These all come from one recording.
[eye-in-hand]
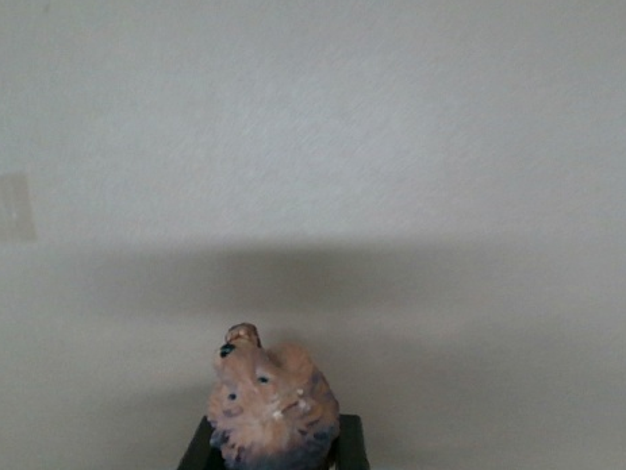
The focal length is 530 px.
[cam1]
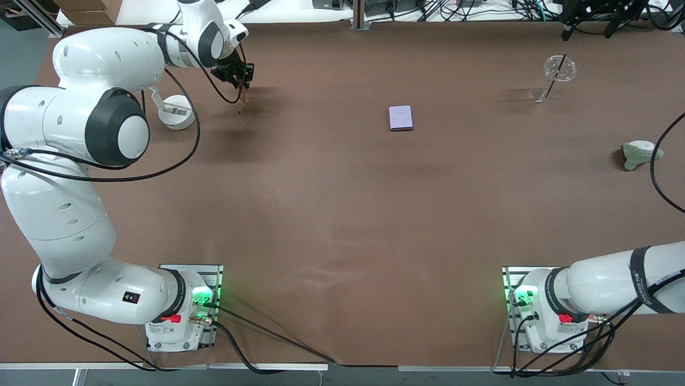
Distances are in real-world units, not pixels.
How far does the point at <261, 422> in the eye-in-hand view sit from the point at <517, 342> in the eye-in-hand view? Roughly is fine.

16 centimetres

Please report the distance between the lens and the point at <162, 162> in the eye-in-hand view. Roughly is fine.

23 centimetres

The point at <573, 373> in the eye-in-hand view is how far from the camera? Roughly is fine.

24 centimetres

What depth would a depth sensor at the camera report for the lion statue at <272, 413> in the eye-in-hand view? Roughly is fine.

12 centimetres

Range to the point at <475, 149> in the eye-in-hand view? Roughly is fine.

23 centimetres

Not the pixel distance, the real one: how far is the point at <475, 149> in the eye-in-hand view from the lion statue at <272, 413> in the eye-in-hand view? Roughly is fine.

16 centimetres

